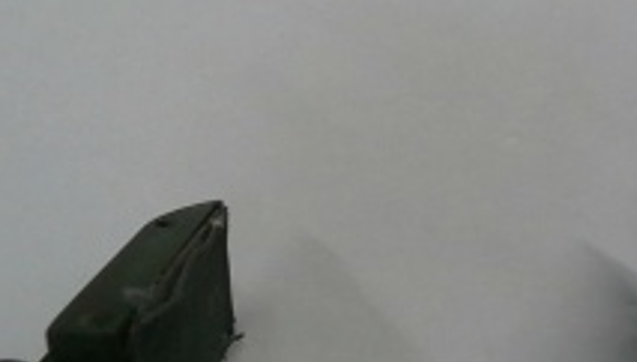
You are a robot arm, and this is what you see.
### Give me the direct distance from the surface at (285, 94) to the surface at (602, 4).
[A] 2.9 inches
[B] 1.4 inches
[A]

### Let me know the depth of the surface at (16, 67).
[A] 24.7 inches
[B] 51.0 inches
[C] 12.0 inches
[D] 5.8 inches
[D]

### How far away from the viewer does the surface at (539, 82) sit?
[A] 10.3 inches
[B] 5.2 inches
[B]

